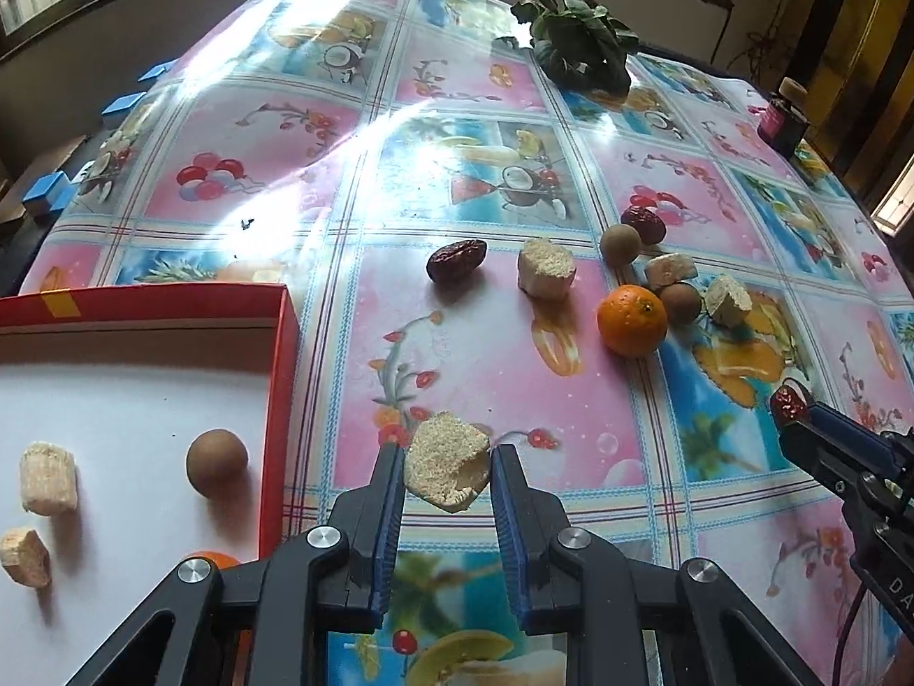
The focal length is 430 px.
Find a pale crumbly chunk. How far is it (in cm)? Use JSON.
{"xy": [446, 464], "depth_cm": 11.7}
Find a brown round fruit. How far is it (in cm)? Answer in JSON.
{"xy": [216, 462], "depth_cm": 13.3}
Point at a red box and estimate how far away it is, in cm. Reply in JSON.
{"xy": [289, 347], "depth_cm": 16.8}
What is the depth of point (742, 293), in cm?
20.5
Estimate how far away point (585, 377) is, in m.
0.19
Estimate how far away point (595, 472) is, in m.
0.16
